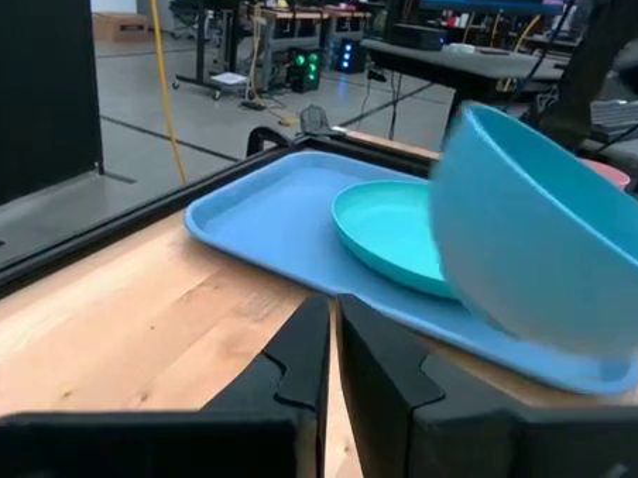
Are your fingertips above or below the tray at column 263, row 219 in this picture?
The fingertips appear below the tray at column 263, row 219 in the picture.
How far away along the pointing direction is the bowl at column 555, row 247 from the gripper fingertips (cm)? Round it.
Around 6cm to go.
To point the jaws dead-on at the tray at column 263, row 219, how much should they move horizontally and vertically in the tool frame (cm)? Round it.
It's 4cm to the left and 12cm down in the gripper's frame.
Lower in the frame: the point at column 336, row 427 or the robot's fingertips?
The point at column 336, row 427 is lower in the frame.
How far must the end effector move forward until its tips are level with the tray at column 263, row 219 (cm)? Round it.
42cm or so.
